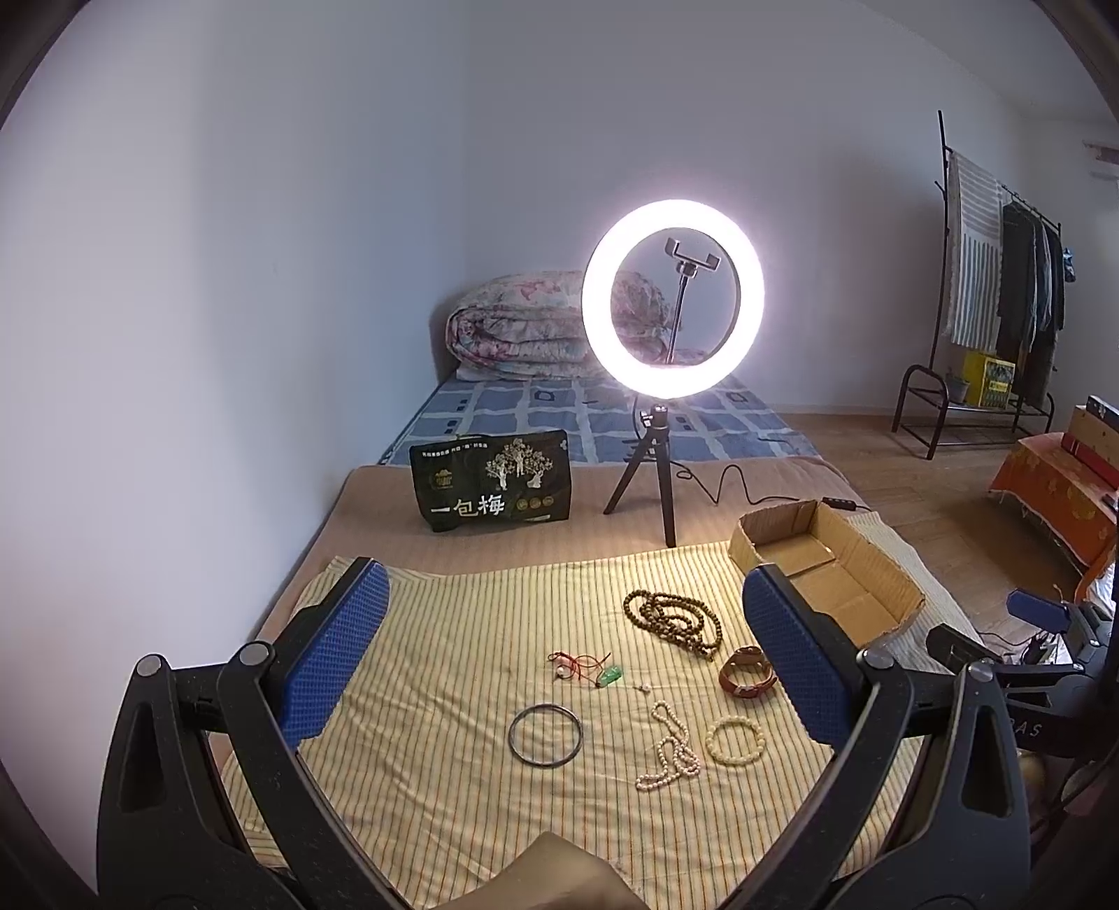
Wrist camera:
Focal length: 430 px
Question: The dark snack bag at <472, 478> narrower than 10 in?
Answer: Yes

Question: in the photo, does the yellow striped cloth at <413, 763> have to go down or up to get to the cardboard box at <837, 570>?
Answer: Up

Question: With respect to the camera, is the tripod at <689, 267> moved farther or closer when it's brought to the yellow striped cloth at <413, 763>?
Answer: Closer

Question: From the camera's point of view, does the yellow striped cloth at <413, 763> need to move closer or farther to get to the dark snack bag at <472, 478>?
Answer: Farther

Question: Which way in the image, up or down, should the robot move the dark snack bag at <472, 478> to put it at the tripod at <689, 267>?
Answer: Up

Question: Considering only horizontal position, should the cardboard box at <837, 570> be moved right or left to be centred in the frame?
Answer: Left

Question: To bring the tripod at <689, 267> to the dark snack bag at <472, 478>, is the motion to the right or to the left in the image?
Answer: Left

